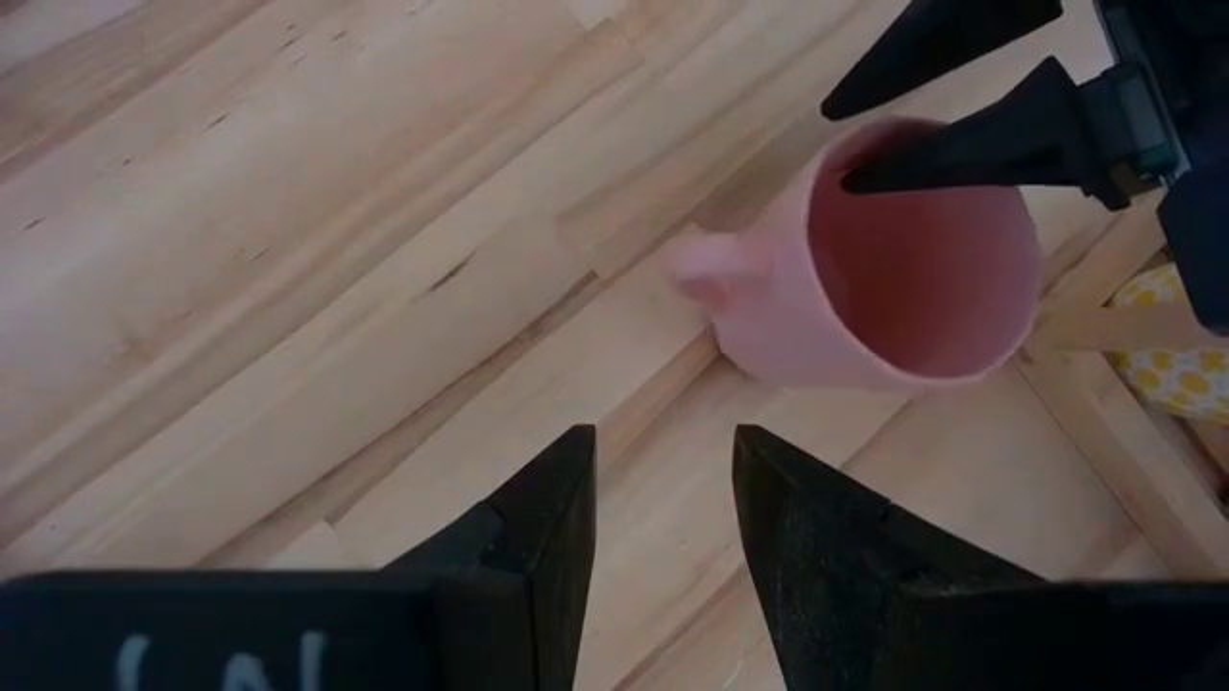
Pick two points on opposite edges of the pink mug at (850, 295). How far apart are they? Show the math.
Actual span ~ 12.0 cm
Endpoints: (737, 364), (1018, 193)
Apparent span = sqrt((1018 - 737)**2 + (364 - 193)**2) = 329 px
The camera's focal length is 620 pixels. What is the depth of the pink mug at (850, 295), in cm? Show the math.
Distance = focal length * actual span / apparent span = 620 * 12.0 / 329 = 22.6 cm
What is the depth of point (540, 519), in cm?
7.0
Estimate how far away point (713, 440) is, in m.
0.286
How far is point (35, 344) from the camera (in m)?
0.240
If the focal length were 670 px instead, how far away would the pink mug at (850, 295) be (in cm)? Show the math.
Distance = focal length * actual span / apparent span = 670 * 12.0 / 329 = 24.4 cm
